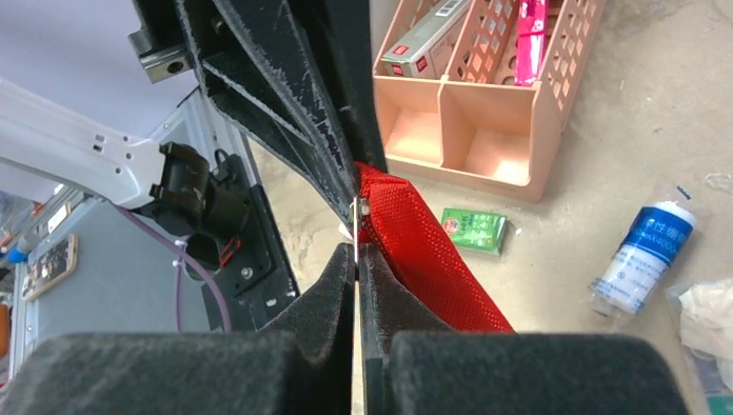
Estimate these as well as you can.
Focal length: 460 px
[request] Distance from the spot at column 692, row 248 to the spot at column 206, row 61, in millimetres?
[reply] 352 mm.
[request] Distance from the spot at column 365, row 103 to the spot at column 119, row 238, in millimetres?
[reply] 714 mm.
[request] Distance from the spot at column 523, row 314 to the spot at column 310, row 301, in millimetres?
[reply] 327 mm.
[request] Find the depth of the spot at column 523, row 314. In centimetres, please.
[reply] 38.0 cm.
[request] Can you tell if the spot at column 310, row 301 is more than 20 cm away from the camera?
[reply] No.
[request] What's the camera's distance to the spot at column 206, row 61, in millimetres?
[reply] 152 mm.
